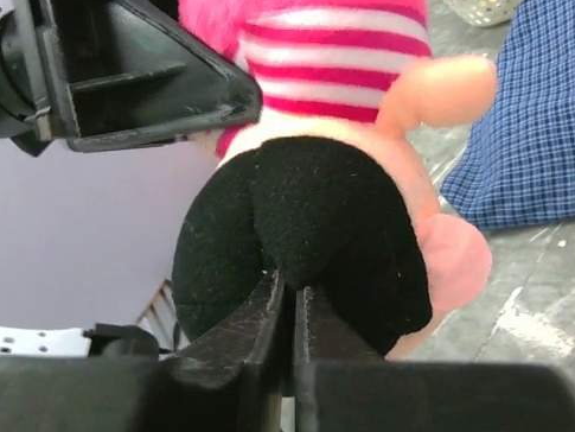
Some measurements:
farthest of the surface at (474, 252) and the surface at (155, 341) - the surface at (155, 341)
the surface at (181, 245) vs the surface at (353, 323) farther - the surface at (181, 245)
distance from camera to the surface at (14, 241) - 0.657 meters
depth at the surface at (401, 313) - 0.135 meters
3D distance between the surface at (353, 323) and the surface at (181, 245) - 0.063 meters
